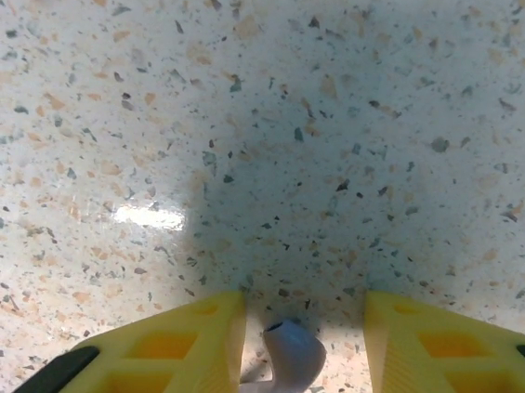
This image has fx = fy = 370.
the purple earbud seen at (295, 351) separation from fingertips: 1cm
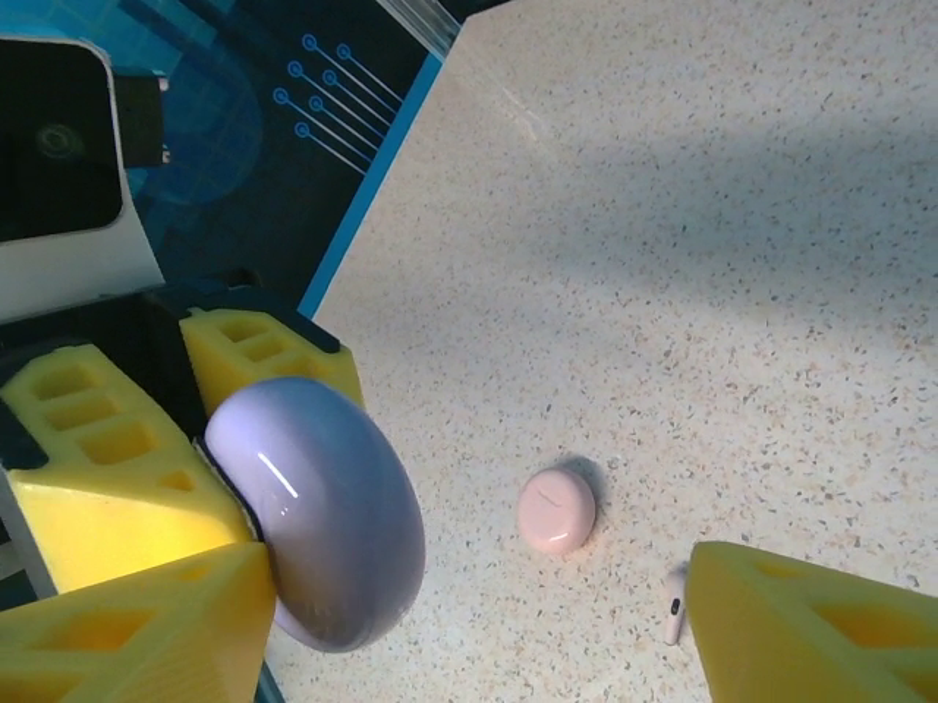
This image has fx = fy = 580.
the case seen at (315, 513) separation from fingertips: 3cm
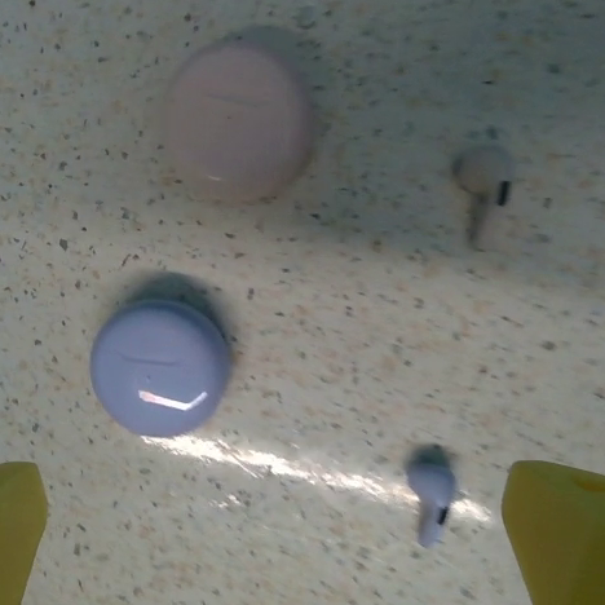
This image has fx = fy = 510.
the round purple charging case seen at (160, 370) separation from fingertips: 9cm
